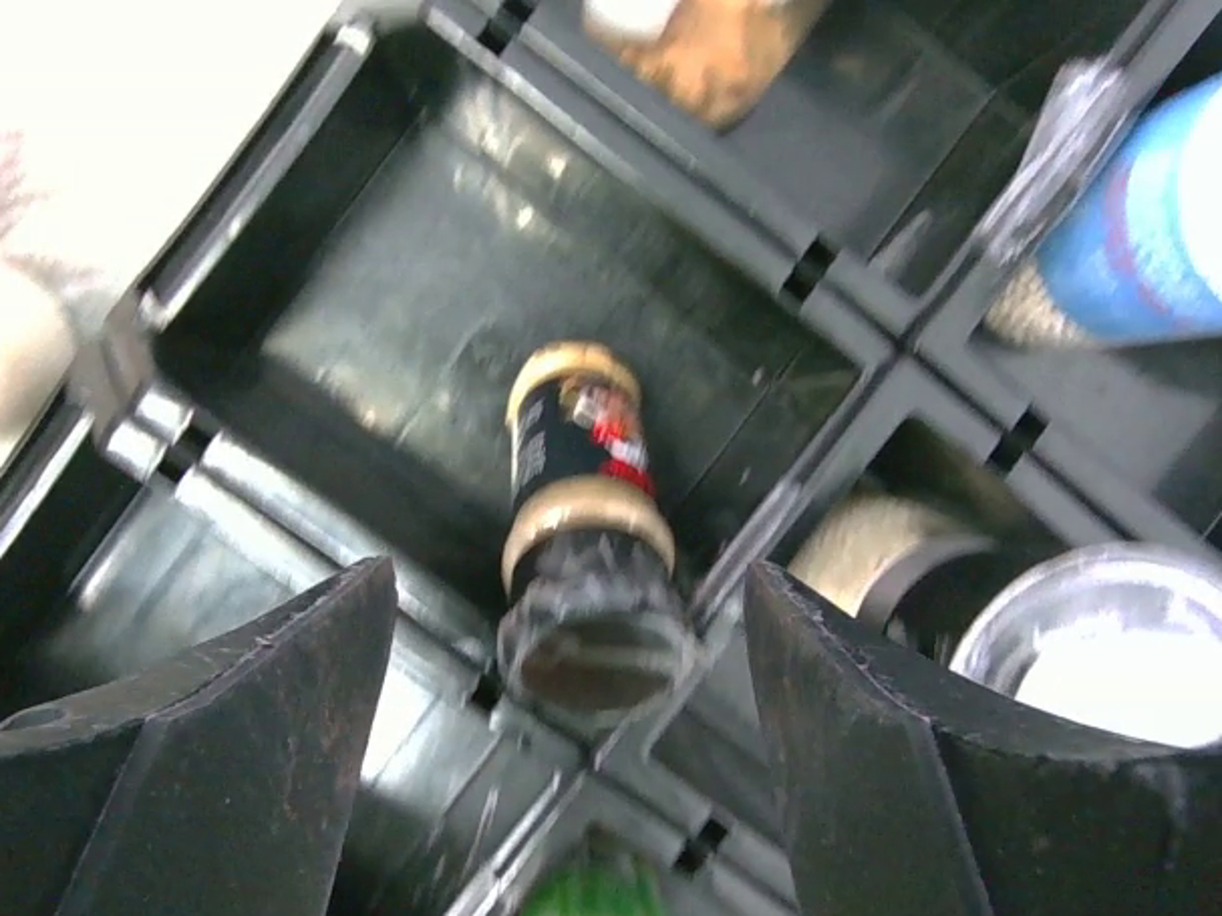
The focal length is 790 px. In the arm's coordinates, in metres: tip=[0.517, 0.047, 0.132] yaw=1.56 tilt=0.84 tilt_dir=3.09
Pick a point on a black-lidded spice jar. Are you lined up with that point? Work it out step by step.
Black-lidded spice jar: pixel (592, 635)
Where the gripper would land, going straight down: (564, 568)
Offset right in the picture ≈ 0.005 m
Offset up in the picture ≈ -0.013 m
Picture right, in the arm's axes = (cos(yaw), sin(yaw)) = (cos(1.56), sin(1.56)) = (0.011, 1.000)
Picture up, in the arm's axes = (-sin(yaw), cos(yaw)) = (-1.000, 0.011)
Move = offset right × picture right + offset up × picture up = 0.005 × (0.011, 1.000) + (-0.013) × (-1.000, 0.011) = (0.013, 0.005) m
Goal = tip + move = (0.517, 0.047) + (0.013, 0.005) = (0.530, 0.052) m
Distance to move = √(0.013² + 0.005²) = 0.014 m
Lined up (within 0.02 m)? 0.014 < 0.02, so yes
